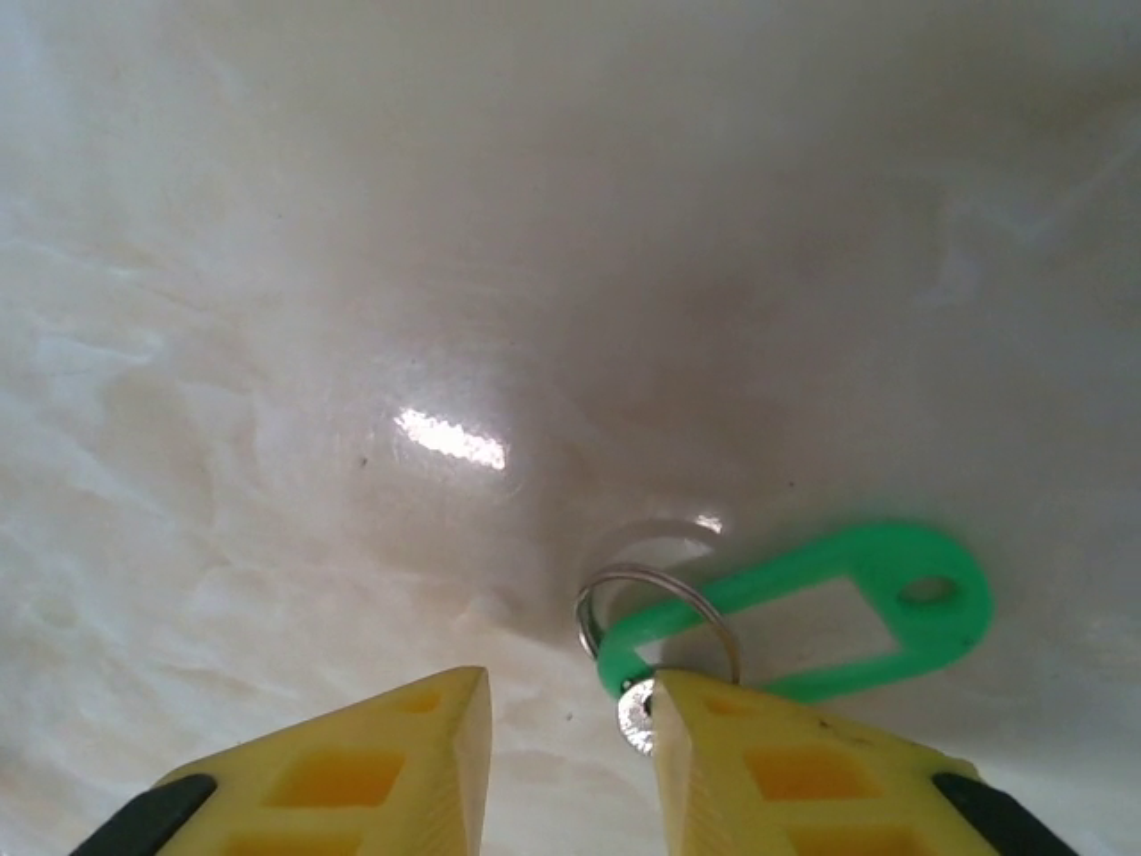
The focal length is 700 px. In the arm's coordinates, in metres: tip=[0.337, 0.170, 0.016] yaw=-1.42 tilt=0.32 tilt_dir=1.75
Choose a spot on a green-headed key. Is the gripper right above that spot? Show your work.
Green-headed key: at (820, 607)
Spot straight below the gripper: (590, 664)
Gap right in the picture ≈ 0.029 m
Gap up in the picture ≈ 0.017 m
Picture right, in the arm's axes = (cos(yaw), sin(yaw)) = (cos(-1.42), sin(-1.42)) = (0.150, -0.989)
Picture up, in the arm's axes = (-sin(yaw), cos(yaw)) = (0.989, 0.150)
Move = gap right × picture right + gap up × picture up = 0.029 × (0.150, -0.989) + 0.017 × (0.989, 0.150) = (0.021, -0.026) m
New position = tip + move = (0.337, 0.170) + (0.021, -0.026) = (0.358, 0.144) m
Length of the move = √(0.021² + (-0.026)²) = 0.033 m
Lined up (within 0.02 m)? 0.033 ≥ 0.02, so no
